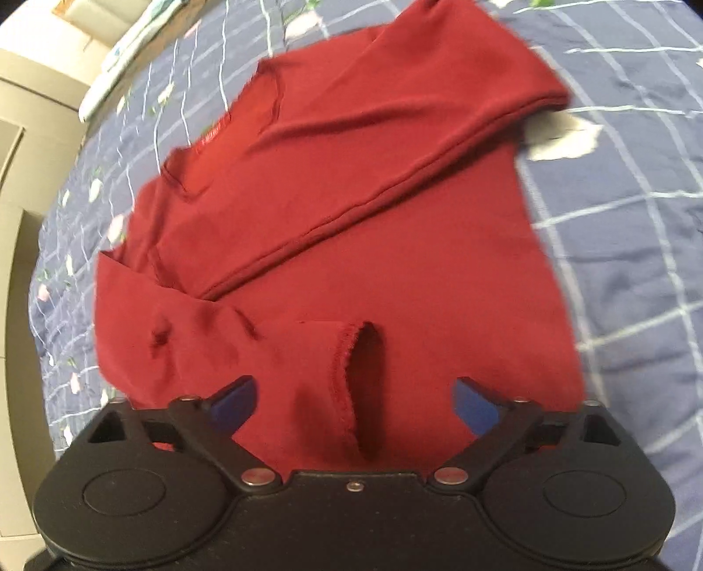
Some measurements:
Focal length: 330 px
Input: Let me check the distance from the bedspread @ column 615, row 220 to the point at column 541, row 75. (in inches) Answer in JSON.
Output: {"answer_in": 4.1}
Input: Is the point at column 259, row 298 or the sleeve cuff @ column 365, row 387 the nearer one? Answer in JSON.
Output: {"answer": "sleeve cuff @ column 365, row 387"}
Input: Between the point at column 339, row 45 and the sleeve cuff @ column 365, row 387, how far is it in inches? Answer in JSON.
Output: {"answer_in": 11.3}
